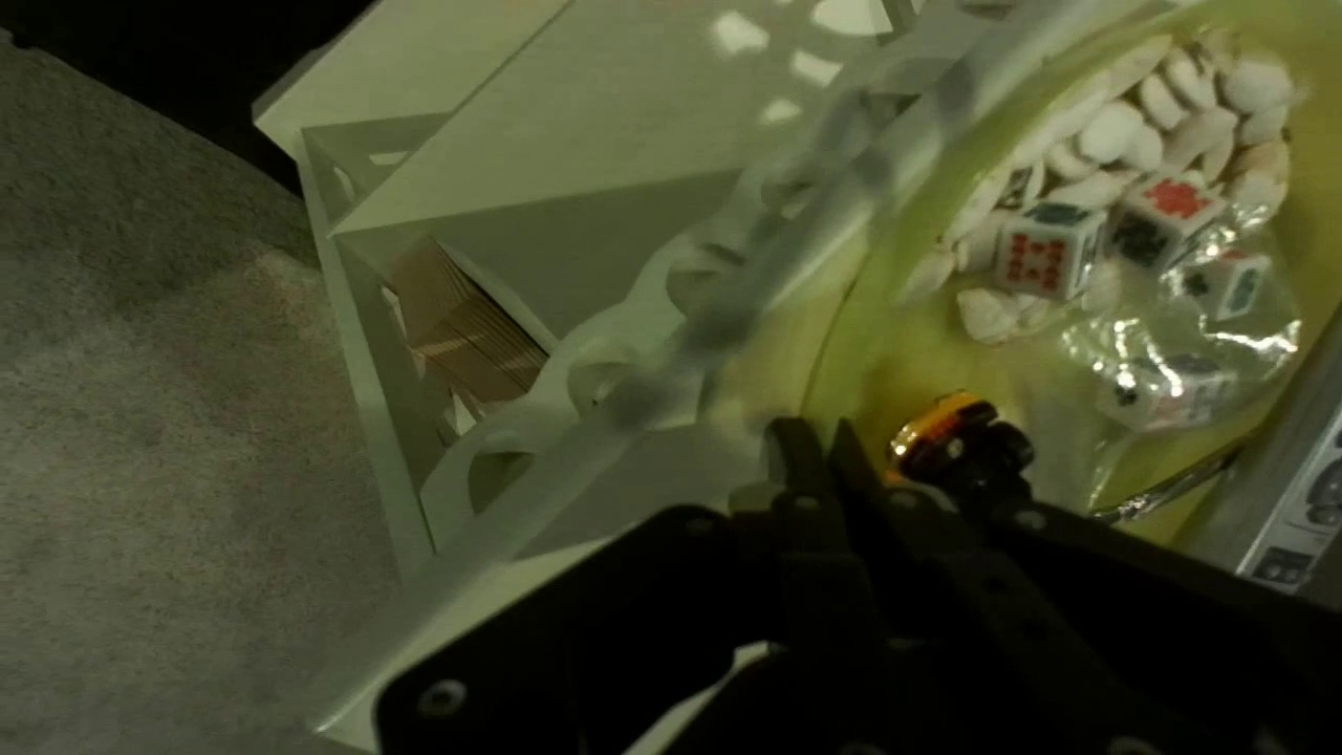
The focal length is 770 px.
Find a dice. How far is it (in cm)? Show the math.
Location: (1051, 234)
Endpoints: (1038, 295), (1057, 204)
Apparent span = √((1057 − 1038)² + (295 − 204)²) = 93 px
Actual span ≈ 1.9 cm
Distance = focal length × actual span / apparent span = 770 × 1.9 / 93 = 15.7 cm
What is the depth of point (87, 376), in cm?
117.6
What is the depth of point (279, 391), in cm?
129.2
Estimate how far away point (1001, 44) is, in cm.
15.4
